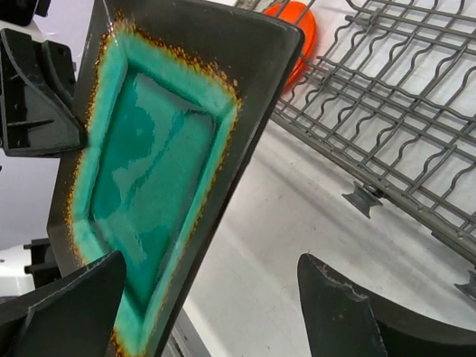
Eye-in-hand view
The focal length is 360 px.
In camera coordinates, the dish rack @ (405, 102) has a depth of 36.1 centimetres.
The arm's lateral step to align the jaws with the dish rack is 18.9 centimetres to the right.
